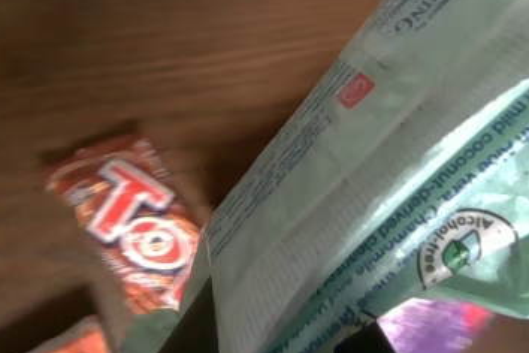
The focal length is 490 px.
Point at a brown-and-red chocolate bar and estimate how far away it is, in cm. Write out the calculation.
Location: (111, 180)
Edges: (99, 247), (175, 195)
Size in pixels = sqrt((175 - 99)**2 + (247 - 195)**2) = 92 px
True size ~ 4.0 cm
Depth = focal length * true size / size in pixels = 490 * 4.0 / 92 = 21.3 cm
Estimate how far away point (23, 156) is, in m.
0.226
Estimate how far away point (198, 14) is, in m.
0.275
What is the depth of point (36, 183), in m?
0.225
